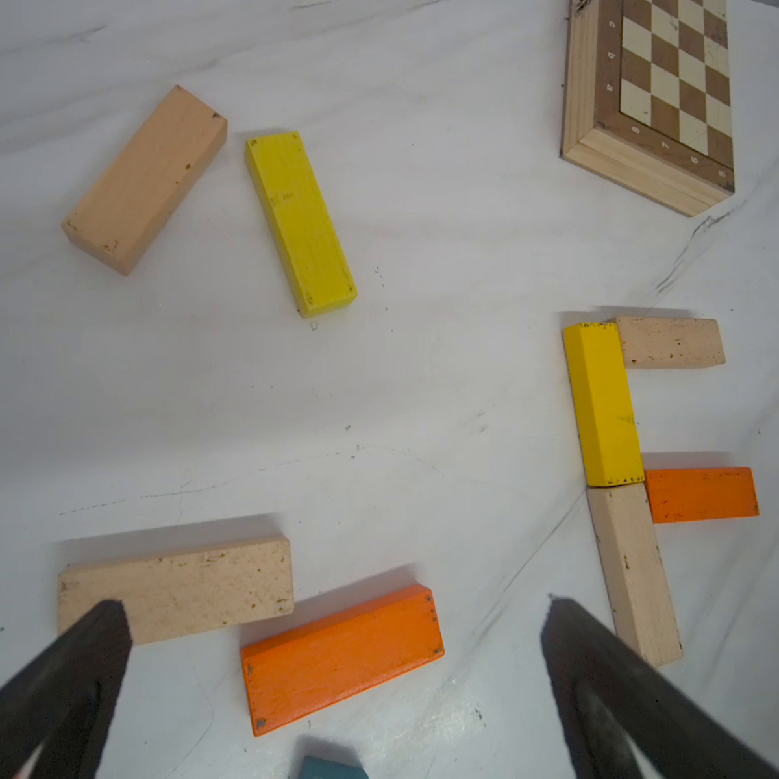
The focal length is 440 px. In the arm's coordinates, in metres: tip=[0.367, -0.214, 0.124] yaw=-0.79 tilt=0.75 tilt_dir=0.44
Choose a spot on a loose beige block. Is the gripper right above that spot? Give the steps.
Loose beige block: at (176, 591)
Spot straight below the gripper: (271, 559)
Gap right in the image ≈ -0.038 m
Gap up in the image ≈ -0.010 m
Image right, in the arm's axes = (cos(yaw), sin(yaw)) = (cos(-0.79), sin(-0.79)) = (0.704, -0.710)
Image up, in the arm's axes = (-sin(yaw), cos(yaw)) = (0.710, 0.704)
Move = gap right × image right + gap up × image up = -0.038 × (0.704, -0.710) + (-0.010) × (0.710, 0.704) = (-0.034, 0.020) m
New position = tip + move = (0.367, -0.214) + (-0.034, 0.020) = (0.333, -0.194) m
Distance to move = √((-0.034)² + 0.020²) = 0.039 m
Lined up (within 0.02 m)? 0.039 ≥ 0.02, so no
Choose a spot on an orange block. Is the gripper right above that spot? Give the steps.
Orange block: at (341, 658)
Spot straight below the gripper: (271, 559)
Gap right in the image ≈ 0.031 m
Gap up in the image ≈ -0.039 m
Image right, in the arm's axes = (cos(yaw), sin(yaw)) = (cos(-0.79), sin(-0.79)) = (0.704, -0.710)
Image up, in the arm's axes = (-sin(yaw), cos(yaw)) = (0.710, 0.704)
Move = gap right × image right + gap up × image up = 0.031 × (0.704, -0.710) + (-0.039) × (0.710, 0.704) = (-0.006, -0.049) m
New position = tip + move = (0.367, -0.214) + (-0.006, -0.049) = (0.361, -0.263) m
Distance to move = √((-0.006)² + (-0.049)²) = 0.049 m
Lined up (within 0.02 m)? 0.049 ≥ 0.02, so no
